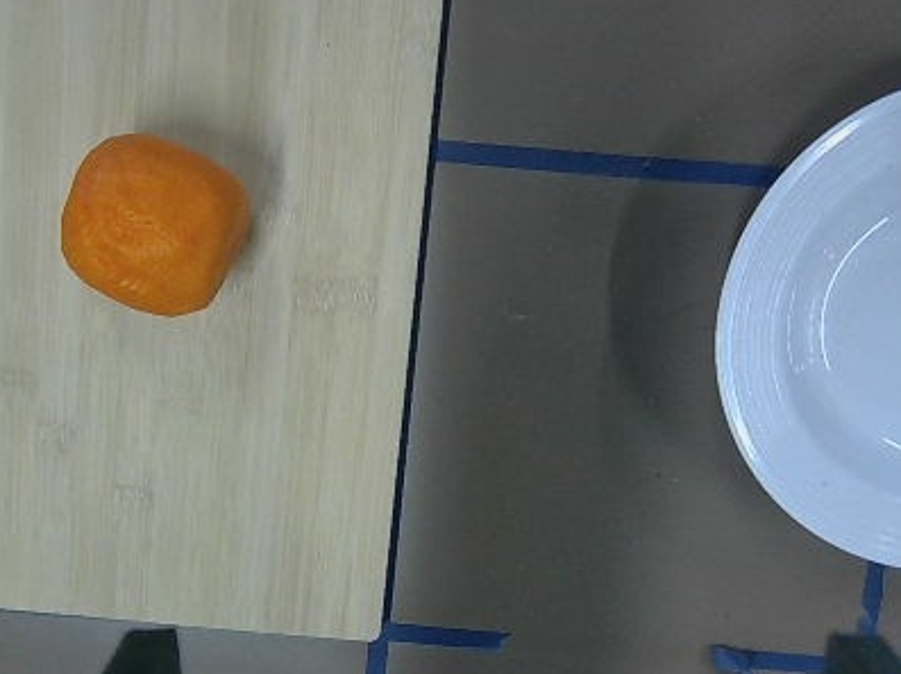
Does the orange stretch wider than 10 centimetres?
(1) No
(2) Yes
(1)
